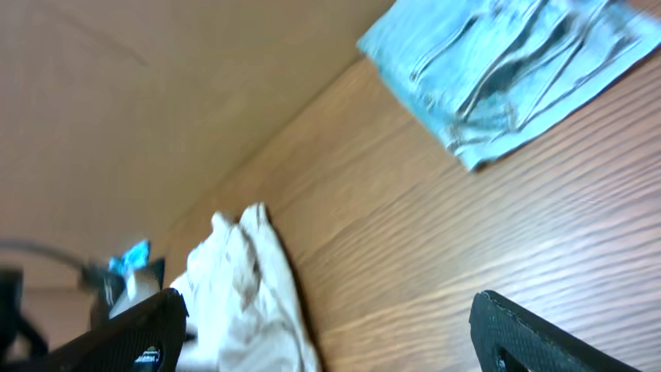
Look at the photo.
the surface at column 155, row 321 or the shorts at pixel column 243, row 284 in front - the surface at column 155, row 321
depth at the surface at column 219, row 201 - 70.6 centimeters
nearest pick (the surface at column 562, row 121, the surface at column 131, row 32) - the surface at column 562, row 121
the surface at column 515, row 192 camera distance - 33.3 centimeters
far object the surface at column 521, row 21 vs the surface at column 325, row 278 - the surface at column 325, row 278
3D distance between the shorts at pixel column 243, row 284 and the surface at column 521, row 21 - 47.5 centimeters
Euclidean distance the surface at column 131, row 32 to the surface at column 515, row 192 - 48.8 centimeters
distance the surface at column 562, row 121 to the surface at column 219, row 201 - 60.3 centimeters
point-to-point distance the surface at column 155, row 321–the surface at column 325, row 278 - 39.1 centimeters
